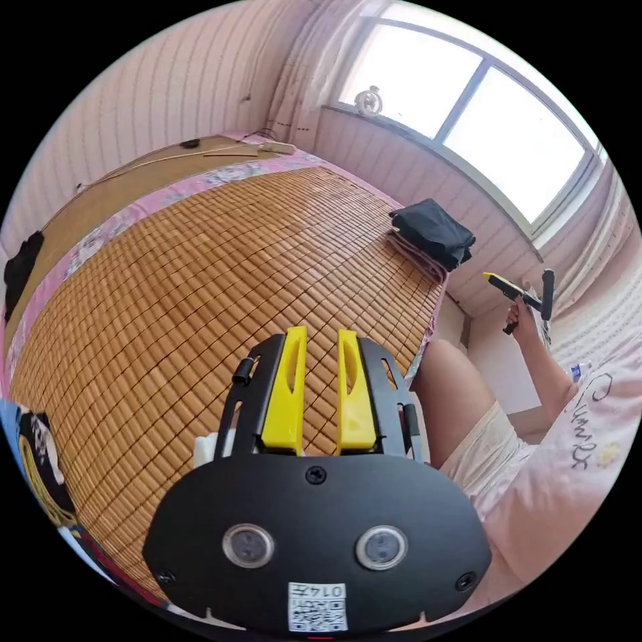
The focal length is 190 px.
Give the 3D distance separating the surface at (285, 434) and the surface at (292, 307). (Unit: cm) 28.1 centimetres
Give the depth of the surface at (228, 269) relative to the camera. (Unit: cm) 33.0 centimetres
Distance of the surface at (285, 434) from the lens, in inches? 2.4 inches
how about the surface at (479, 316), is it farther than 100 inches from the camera No
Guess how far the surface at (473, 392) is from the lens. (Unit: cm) 29.7 centimetres
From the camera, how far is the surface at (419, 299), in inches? 17.8 inches
